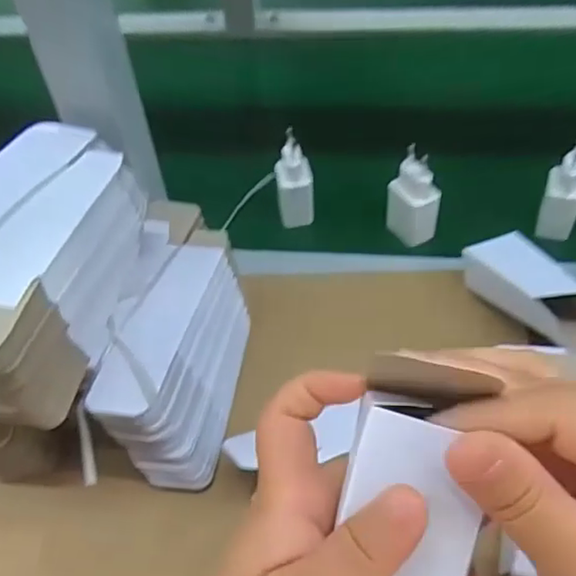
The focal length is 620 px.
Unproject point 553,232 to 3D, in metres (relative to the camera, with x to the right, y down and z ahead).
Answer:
(0.221, -0.045, 0.526)

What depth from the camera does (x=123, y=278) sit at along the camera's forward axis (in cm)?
38.4

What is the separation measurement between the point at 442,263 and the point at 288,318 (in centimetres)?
12.8

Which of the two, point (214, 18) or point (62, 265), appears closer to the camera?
point (62, 265)

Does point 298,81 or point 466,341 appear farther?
point 298,81

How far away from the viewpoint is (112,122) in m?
0.399

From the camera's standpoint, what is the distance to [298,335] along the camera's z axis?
19.45 inches

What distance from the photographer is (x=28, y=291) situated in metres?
0.283

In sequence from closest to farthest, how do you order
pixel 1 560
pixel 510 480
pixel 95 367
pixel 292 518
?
pixel 510 480 < pixel 292 518 < pixel 95 367 < pixel 1 560

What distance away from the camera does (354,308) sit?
49.7cm

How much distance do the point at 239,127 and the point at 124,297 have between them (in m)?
0.511

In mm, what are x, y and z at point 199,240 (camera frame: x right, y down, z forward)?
(-60, -31, 425)

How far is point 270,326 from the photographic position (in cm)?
49.0

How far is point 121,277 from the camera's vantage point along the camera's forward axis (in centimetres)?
38.0

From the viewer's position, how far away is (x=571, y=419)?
172 mm

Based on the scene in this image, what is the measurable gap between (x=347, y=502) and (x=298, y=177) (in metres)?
0.381

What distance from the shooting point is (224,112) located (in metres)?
0.837

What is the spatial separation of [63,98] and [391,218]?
0.277m

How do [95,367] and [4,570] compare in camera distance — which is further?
[4,570]

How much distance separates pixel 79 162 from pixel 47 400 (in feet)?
0.444

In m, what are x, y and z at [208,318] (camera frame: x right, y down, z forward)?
(-0.050, 0.020, 0.390)

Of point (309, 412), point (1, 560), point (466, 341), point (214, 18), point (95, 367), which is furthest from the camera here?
point (214, 18)

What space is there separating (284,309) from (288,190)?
11.2cm
